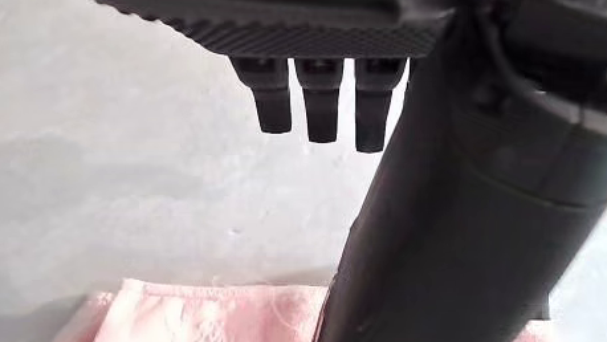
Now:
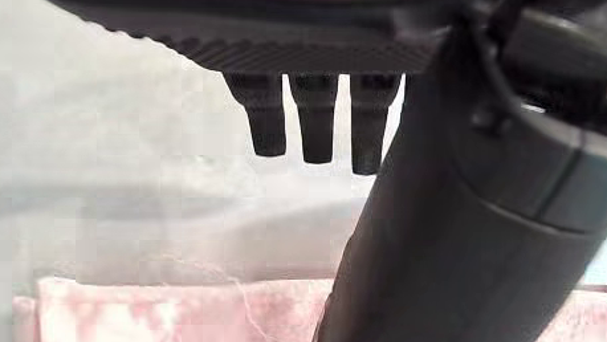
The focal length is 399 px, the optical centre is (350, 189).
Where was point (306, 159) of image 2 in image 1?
on the gripper
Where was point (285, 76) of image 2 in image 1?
on the gripper
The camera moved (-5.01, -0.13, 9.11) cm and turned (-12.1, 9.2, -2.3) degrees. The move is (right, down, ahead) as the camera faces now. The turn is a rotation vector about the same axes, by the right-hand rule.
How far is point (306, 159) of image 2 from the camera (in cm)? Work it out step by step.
Match in image 1: it moves with the camera, so can't triangulate
Depth ≈ 6.4 cm
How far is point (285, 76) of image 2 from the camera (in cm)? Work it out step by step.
Match in image 1: it moves with the camera, so can't triangulate
Depth ≈ 6.0 cm
